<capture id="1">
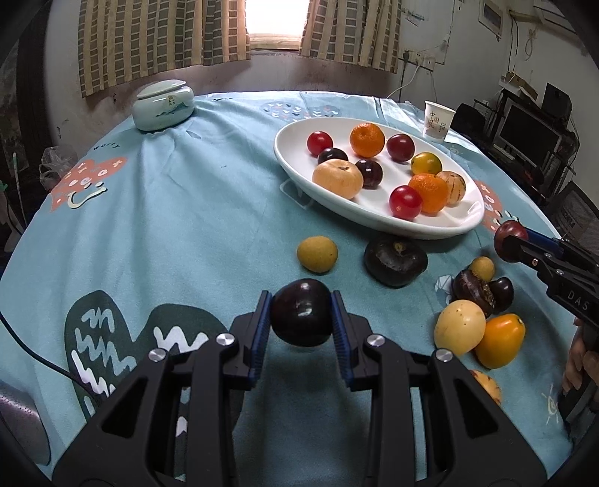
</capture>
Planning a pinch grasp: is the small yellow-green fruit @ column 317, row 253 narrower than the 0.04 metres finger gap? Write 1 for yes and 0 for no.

1

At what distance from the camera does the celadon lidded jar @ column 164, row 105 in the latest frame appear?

0.320 metres

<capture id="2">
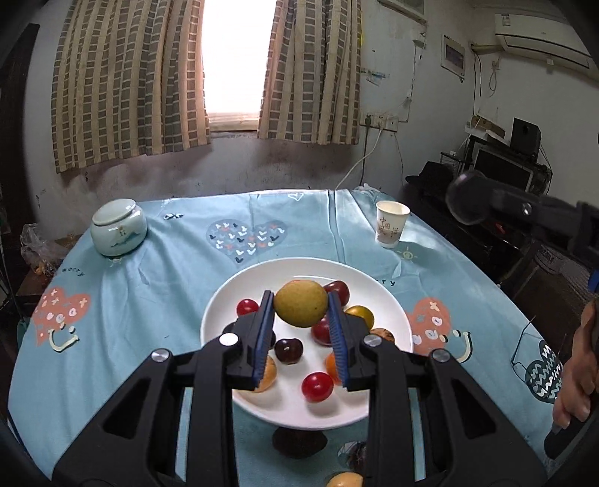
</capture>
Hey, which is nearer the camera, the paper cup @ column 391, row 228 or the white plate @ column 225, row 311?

The white plate

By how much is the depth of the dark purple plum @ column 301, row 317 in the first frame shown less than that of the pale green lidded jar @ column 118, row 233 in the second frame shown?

0.240 metres

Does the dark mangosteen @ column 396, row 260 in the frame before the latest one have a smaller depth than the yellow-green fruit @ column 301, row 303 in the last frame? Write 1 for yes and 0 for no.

0

